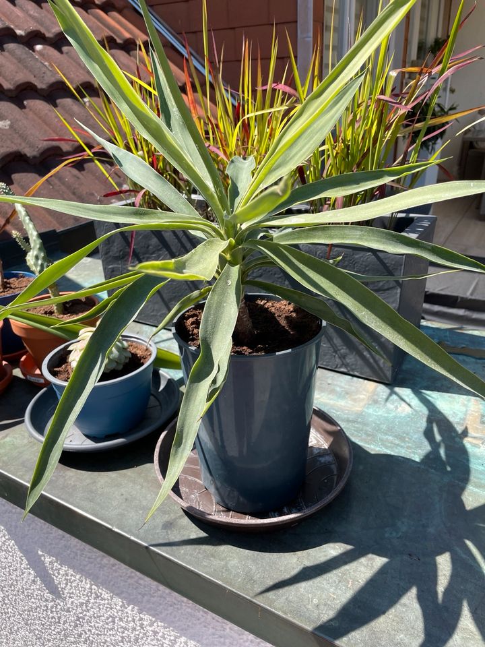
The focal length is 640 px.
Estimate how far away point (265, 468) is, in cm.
71.4
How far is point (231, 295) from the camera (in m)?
0.603
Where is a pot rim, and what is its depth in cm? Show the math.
Pixel: (249, 356)
Opposite edges: (172, 333), (320, 337)
Size in the image = √((320 - 172)² + (337 - 333)²) = 148 px
Actual size ≈ 15.3 cm
Depth = focal length × actual size / size in the image = 640 × 15.3 / 148 = 66.2 cm
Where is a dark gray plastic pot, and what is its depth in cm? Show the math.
Pixel: (257, 426)
Opposite edges: (243, 511), (265, 294)
Size in the image = √((265 - 243)² + (511 - 294)²) = 218 px
Actual size ≈ 23.8 cm
Depth = focal length × actual size / size in the image = 640 × 23.8 / 218 = 69.9 cm
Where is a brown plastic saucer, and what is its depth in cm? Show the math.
Pixel: (302, 507)
Opposite edges: (170, 495), (351, 468)
Size in the image = √((351 - 170)² + (495 - 468)²) = 183 px
Actual size ≈ 22.1 cm
Depth = focal length × actual size / size in the image = 640 × 22.1 / 183 = 77.3 cm
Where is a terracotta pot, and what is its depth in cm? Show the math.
Pixel: (42, 337)
Opposite edges: (25, 344), (98, 302)
Size in the image = √((98 - 25)² + (344 - 302)²) = 84 px
Actual size ≈ 12.6 cm
Depth = focal length × actual size / size in the image = 640 × 12.6 / 84 = 96.0 cm
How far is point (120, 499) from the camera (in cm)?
77.8
